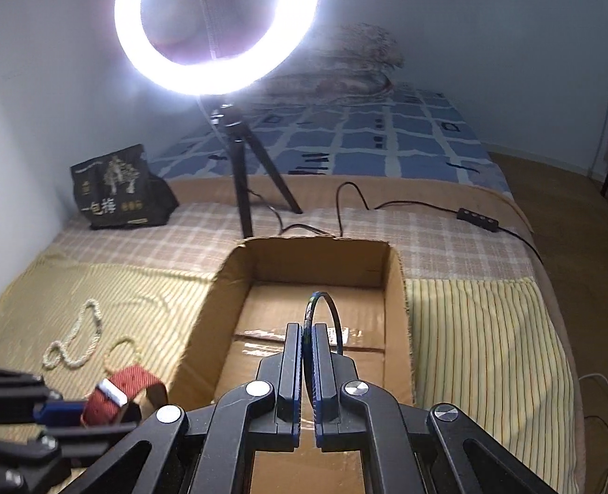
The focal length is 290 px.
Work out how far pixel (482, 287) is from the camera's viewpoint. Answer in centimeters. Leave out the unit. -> 29.0
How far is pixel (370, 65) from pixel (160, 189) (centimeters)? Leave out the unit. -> 81.9
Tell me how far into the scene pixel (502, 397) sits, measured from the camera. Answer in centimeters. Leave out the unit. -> 19.3
